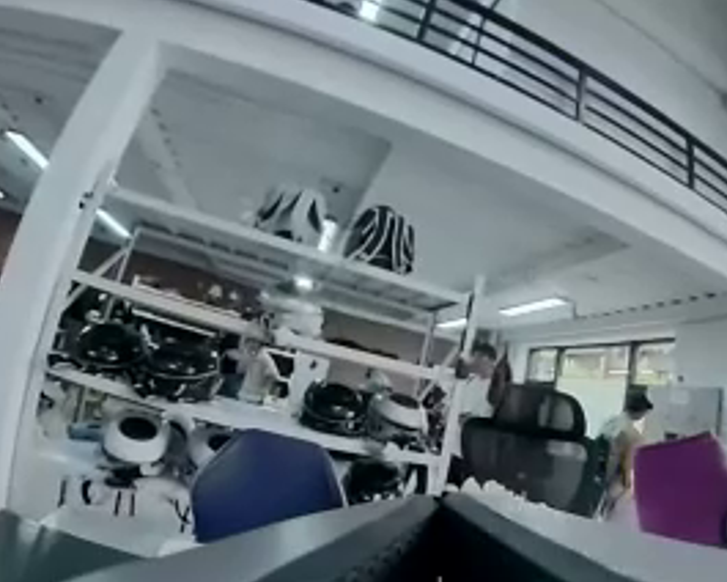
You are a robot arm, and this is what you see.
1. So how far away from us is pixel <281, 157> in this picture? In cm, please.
334.1 centimetres
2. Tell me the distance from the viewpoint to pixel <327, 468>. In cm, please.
120.9 centimetres
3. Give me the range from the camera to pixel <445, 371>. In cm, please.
203.8 centimetres
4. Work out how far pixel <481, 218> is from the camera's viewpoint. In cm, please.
320.4 centimetres
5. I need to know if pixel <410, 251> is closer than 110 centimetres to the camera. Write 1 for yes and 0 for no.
0
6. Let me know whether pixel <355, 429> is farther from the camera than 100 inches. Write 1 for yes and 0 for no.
0
